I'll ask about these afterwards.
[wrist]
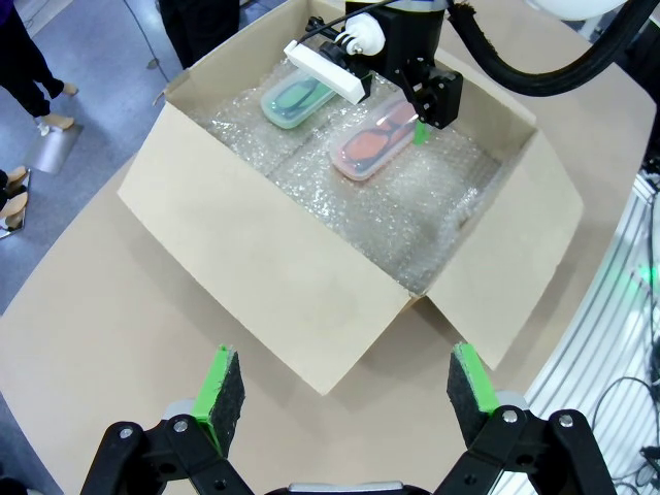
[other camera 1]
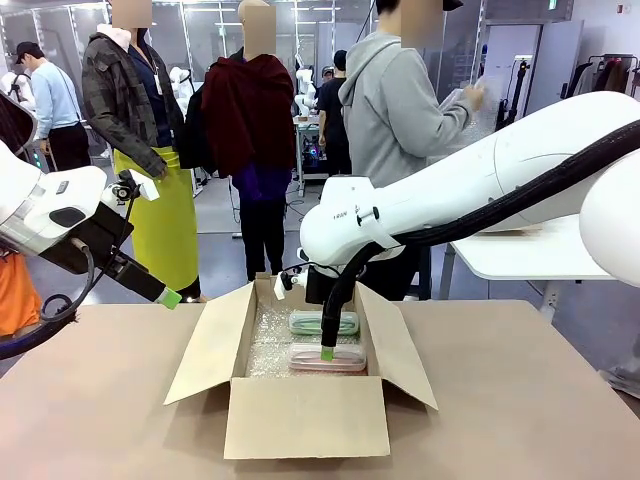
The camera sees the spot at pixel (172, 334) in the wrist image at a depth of 0.403 m.
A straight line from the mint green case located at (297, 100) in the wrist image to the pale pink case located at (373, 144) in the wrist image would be 0.114 m long.
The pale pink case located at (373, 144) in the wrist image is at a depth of 0.460 m.
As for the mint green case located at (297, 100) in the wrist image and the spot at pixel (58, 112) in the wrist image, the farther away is the spot at pixel (58, 112) in the wrist image.
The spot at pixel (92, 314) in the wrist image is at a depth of 0.408 m.
